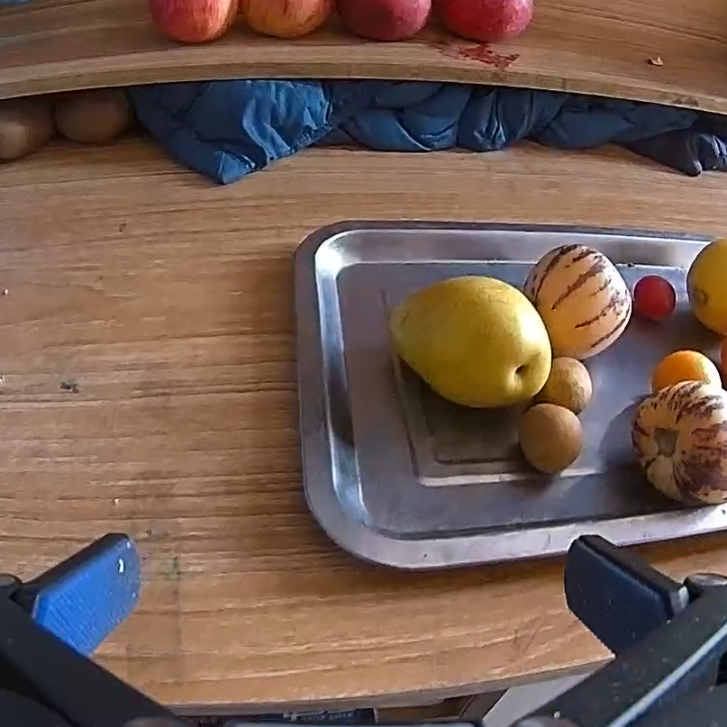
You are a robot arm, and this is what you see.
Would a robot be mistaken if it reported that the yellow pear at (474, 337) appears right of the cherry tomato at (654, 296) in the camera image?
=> yes
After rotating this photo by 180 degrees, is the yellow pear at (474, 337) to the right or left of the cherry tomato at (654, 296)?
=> right
